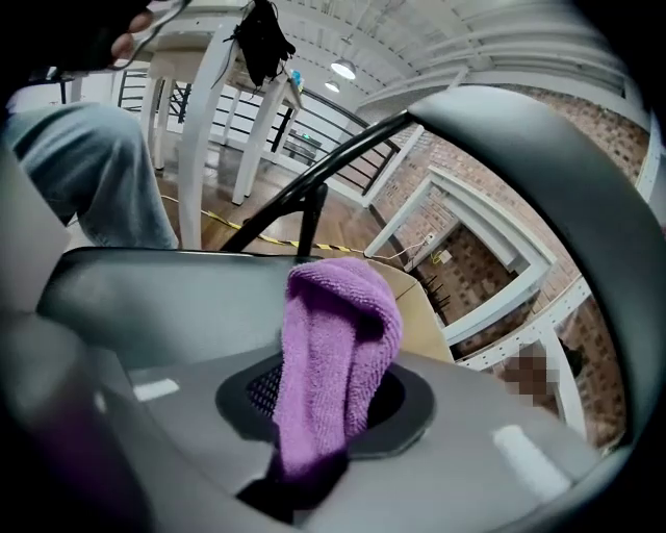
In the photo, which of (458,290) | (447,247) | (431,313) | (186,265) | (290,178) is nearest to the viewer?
(186,265)

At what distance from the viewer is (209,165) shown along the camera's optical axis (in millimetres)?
1006

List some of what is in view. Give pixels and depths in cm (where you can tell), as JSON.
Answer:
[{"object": "cloth", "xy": [338, 345], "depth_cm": 6.7}, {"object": "seat", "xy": [157, 303]}]

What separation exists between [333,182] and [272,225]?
5.302 feet

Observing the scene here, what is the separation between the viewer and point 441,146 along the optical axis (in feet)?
4.351

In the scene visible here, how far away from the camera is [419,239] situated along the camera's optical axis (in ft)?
4.657

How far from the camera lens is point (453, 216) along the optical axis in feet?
3.739

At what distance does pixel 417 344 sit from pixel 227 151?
2319 millimetres

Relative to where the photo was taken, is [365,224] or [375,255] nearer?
[375,255]

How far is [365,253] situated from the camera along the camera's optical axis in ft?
3.930

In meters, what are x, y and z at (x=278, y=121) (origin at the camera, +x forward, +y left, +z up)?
(1.522, 0.657, 1.784)

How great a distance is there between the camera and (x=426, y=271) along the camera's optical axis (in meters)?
1.257

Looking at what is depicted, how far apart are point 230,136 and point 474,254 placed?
2781 millimetres

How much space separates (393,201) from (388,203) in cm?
9.3

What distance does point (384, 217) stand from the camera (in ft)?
6.576

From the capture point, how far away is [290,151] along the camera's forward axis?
1773mm

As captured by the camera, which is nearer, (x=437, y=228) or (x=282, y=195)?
(x=282, y=195)

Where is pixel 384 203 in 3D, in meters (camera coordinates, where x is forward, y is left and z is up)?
(2.066, -0.758, 0.835)
